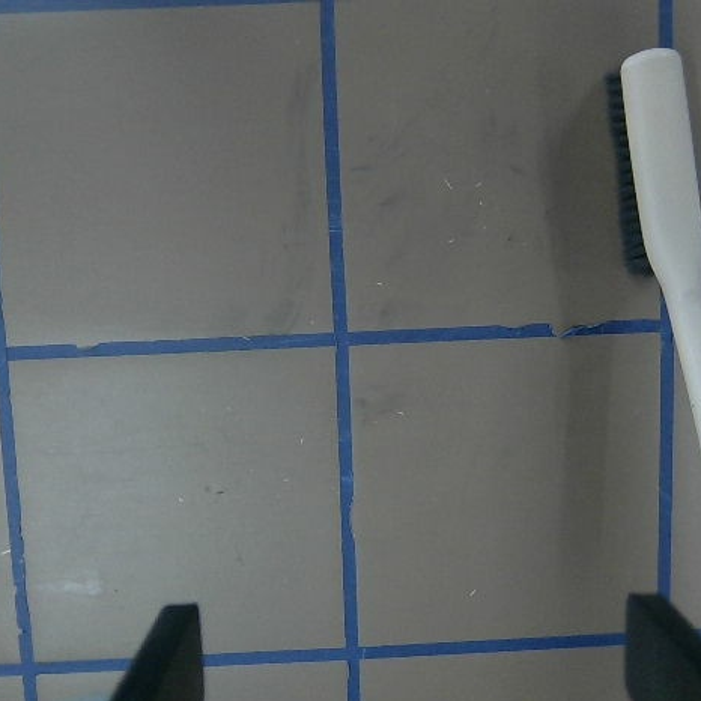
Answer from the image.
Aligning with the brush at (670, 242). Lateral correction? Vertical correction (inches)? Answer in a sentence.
Go 7.4 in right and 4.1 in up.
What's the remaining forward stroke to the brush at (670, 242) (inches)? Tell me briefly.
Looks like 11.9 in.
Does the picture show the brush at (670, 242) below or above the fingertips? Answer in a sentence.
The brush at (670, 242) appears above the fingertips in the picture.
